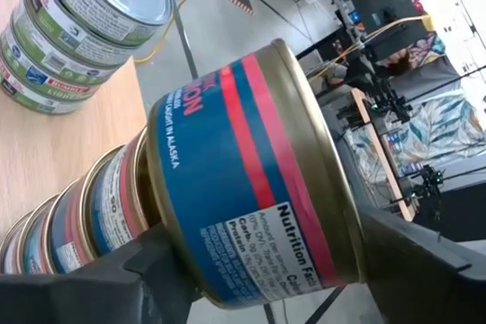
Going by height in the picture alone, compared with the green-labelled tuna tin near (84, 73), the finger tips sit lower.
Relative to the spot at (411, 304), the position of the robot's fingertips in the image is higher.
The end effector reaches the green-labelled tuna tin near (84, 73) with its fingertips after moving 15 centimeters left, 4 centimeters up and 16 centimeters forward.
